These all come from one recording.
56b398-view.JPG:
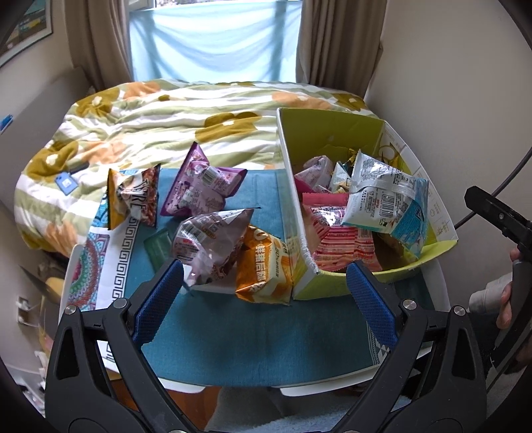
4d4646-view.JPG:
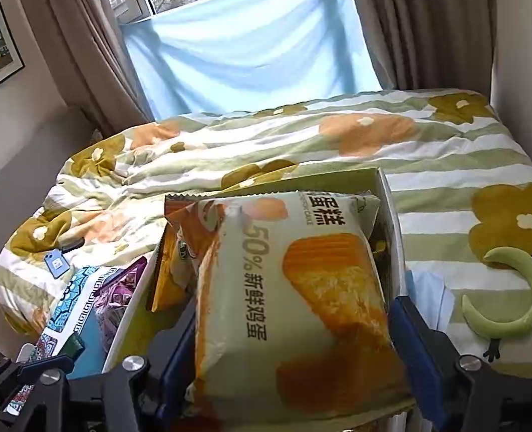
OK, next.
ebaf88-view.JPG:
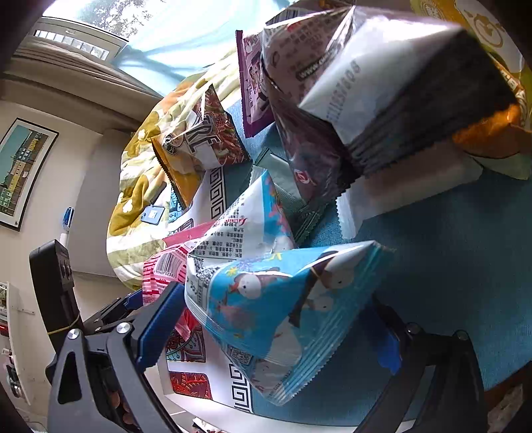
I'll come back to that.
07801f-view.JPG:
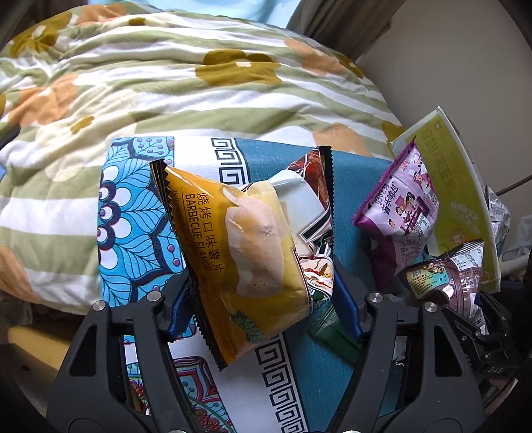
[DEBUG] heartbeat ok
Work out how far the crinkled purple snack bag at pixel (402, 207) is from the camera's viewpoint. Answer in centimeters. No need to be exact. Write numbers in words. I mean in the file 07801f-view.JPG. Sixteen centimetres
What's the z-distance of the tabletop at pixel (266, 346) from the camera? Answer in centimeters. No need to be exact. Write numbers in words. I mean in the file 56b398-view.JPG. Twenty-four centimetres
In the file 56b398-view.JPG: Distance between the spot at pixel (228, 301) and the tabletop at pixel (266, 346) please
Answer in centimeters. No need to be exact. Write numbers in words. Nine centimetres
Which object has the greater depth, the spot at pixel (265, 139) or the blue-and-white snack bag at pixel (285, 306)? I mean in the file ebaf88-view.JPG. The spot at pixel (265, 139)
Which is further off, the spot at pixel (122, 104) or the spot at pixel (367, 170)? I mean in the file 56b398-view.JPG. The spot at pixel (122, 104)
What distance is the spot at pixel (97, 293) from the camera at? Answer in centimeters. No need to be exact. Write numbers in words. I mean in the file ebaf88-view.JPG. Seventy-nine centimetres
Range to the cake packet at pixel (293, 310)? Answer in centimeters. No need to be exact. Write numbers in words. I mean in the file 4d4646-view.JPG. Nine centimetres
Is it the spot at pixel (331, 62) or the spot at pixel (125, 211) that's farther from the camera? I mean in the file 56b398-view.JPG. The spot at pixel (331, 62)
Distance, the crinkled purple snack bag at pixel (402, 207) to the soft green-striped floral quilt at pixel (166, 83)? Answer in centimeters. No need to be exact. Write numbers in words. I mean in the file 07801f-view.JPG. Fifty-four centimetres
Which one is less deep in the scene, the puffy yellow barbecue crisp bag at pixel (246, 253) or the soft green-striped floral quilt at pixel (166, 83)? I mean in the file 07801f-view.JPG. The puffy yellow barbecue crisp bag
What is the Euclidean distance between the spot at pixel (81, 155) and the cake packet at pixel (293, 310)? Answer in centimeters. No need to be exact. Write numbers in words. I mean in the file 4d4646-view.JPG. One hundred fifty-one centimetres
